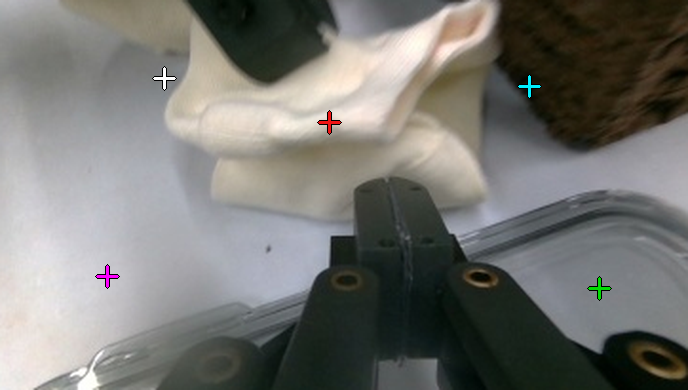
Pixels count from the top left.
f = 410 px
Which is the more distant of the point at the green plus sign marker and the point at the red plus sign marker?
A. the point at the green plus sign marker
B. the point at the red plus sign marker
A

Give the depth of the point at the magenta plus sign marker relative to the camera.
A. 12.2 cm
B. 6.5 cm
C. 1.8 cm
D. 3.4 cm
A

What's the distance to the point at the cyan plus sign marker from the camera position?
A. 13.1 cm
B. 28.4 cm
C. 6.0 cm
A

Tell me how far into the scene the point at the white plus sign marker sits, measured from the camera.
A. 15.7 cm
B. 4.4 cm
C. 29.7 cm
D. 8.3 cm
A

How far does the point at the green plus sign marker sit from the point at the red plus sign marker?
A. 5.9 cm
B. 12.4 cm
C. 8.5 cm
C

